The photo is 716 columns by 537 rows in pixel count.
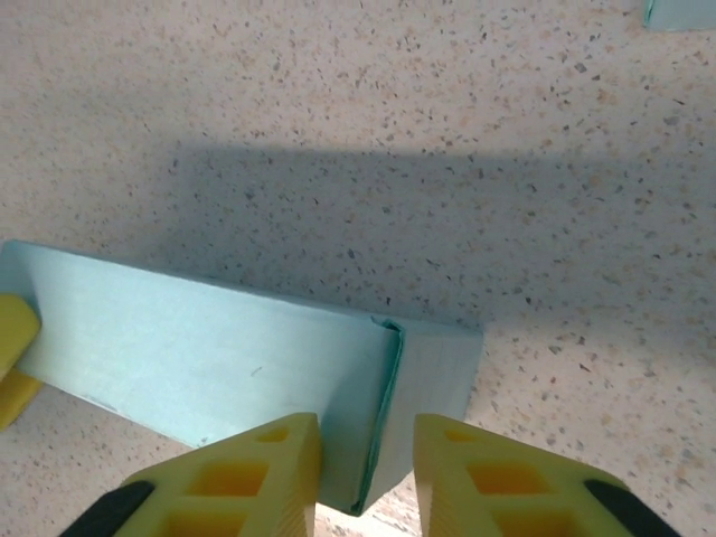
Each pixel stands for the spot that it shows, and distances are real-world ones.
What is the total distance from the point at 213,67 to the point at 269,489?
264mm

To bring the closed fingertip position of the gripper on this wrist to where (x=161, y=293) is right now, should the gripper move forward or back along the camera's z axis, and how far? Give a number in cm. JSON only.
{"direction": "forward", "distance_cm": 2.4}

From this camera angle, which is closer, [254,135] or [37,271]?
[37,271]

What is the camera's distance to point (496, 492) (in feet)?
0.237

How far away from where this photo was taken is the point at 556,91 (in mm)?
179

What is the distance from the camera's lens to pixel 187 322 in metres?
0.112

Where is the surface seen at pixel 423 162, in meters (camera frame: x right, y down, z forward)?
(0.029, -0.050, 0.200)

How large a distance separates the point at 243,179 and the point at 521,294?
158mm

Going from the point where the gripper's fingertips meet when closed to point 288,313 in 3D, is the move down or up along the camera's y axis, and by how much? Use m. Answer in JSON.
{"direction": "up", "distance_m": 0.025}

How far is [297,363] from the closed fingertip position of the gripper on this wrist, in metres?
0.022

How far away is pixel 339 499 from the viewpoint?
0.090m

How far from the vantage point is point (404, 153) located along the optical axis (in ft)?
0.670

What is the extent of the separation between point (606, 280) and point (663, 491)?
7.5 centimetres

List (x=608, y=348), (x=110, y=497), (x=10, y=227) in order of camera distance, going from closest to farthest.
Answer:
(x=110, y=497), (x=608, y=348), (x=10, y=227)

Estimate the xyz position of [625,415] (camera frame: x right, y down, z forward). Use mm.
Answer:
(96, 52, 157)

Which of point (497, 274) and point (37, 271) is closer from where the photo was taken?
point (37, 271)

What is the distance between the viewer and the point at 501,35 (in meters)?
0.191

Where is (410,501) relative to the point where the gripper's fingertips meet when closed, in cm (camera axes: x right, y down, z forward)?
(2.0, 6.3, 9.2)

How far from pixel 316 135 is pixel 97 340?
0.476 feet

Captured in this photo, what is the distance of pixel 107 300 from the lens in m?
0.125

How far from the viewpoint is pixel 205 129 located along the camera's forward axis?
26.0 cm

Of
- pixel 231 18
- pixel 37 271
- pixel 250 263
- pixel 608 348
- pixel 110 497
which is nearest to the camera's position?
pixel 110 497

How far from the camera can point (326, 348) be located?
3.77 inches

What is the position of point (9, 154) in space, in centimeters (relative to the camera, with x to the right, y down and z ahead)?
(-28.1, -9.5, 34.8)

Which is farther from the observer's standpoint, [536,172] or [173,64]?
[173,64]

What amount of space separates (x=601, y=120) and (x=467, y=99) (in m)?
0.056

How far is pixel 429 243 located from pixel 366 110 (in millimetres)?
75
